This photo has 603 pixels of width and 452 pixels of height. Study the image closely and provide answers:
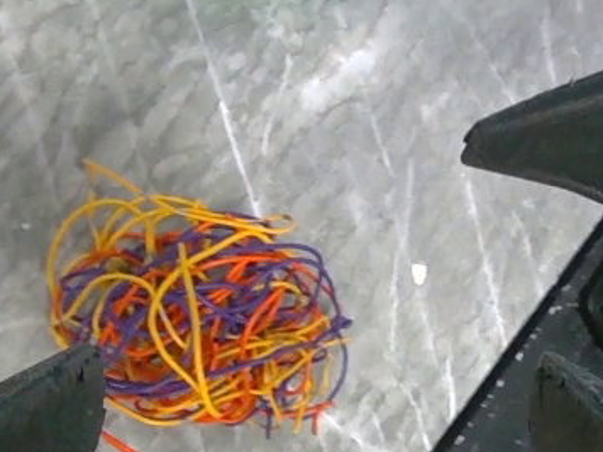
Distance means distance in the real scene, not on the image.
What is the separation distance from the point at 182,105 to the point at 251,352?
104mm

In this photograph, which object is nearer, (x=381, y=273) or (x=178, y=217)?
(x=178, y=217)

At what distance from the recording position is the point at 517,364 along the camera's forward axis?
0.396 m

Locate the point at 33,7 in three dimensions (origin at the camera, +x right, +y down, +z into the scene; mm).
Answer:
(-94, -77, 269)

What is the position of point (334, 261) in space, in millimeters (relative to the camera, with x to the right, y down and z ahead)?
(15, 16, 333)

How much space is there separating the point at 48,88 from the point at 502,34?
0.248m

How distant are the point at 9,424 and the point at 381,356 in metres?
0.254

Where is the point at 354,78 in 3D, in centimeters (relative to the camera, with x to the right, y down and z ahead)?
(2.5, -6.8, 34.6)

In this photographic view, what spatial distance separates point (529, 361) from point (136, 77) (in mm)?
259

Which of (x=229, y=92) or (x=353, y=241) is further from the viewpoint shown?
(x=353, y=241)

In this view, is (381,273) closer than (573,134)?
No

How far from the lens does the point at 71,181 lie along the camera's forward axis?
0.892 ft

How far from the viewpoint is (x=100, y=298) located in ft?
0.855

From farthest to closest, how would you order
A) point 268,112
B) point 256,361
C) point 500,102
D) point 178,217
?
point 500,102 → point 268,112 → point 178,217 → point 256,361

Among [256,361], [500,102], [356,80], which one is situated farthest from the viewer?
[500,102]

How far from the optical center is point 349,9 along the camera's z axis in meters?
0.347

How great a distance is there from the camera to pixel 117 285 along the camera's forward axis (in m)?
0.254

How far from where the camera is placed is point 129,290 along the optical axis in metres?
0.251

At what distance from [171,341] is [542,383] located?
144 mm

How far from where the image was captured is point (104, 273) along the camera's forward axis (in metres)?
0.264

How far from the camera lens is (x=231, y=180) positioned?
307mm

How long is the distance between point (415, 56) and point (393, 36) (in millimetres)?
16

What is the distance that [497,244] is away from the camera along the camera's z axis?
0.393 meters
